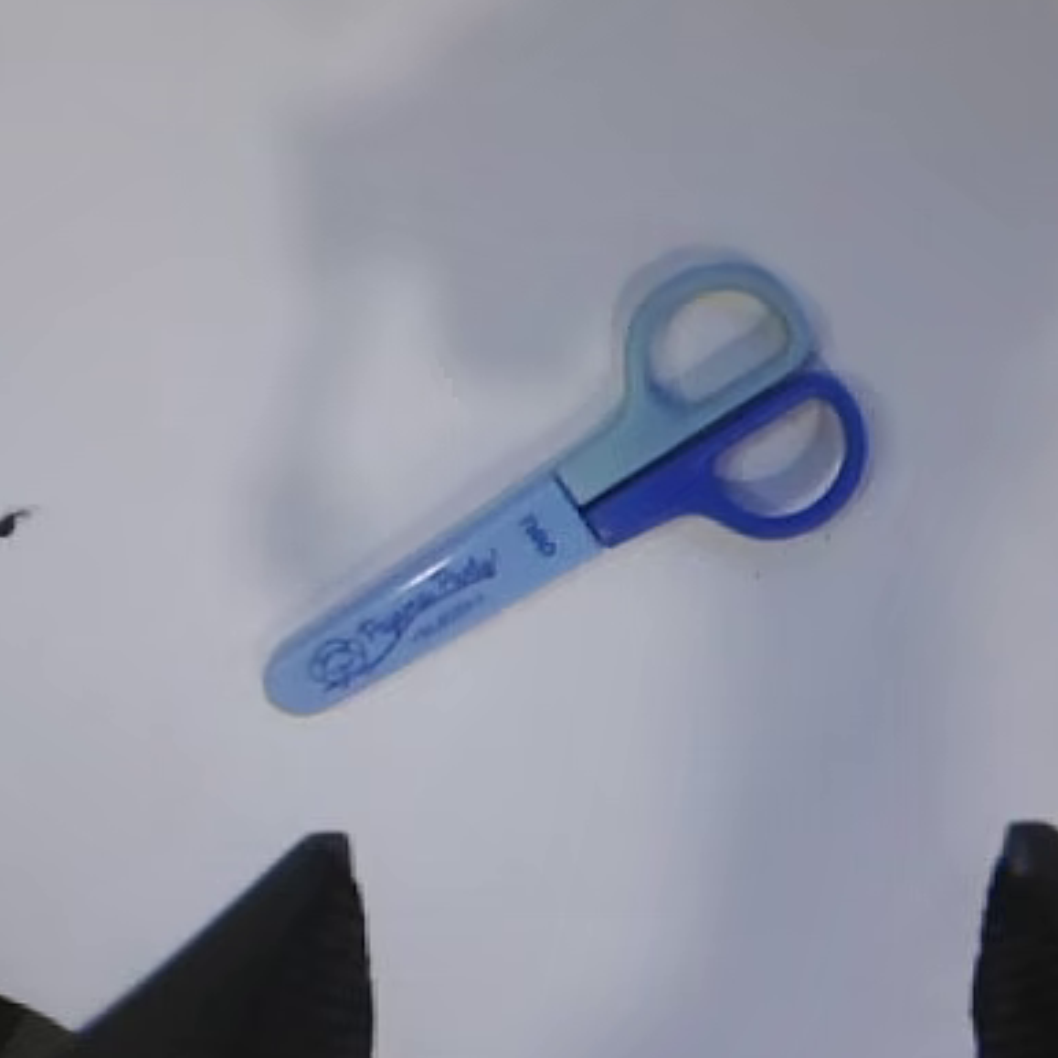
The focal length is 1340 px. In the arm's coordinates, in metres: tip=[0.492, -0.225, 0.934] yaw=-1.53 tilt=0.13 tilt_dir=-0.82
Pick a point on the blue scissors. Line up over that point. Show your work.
Blue scissors: pixel (571, 513)
Spot straight below the gripper: (587, 479)
Gap right in the picture ≈ -0.002 m
Gap up in the picture ≈ -0.006 m
Picture right, in the arm's axes = (cos(yaw), sin(yaw)) = (cos(-1.53), sin(-1.53)) = (0.041, -0.999)
Picture up, in the arm's axes = (-sin(yaw), cos(yaw)) = (0.999, 0.041)
Move = gap right × picture right + gap up × picture up = -0.002 × (0.041, -0.999) + (-0.006) × (0.999, 0.041) = (-0.006, 0.002) m
Goal = tip + move = (0.492, -0.225) + (-0.006, 0.002) = (0.486, -0.223) m
Distance to move = √((-0.006)² + 0.002²) = 0.006 m
Already lined up (within 0.02 m)? 0.006 < 0.02, so yes
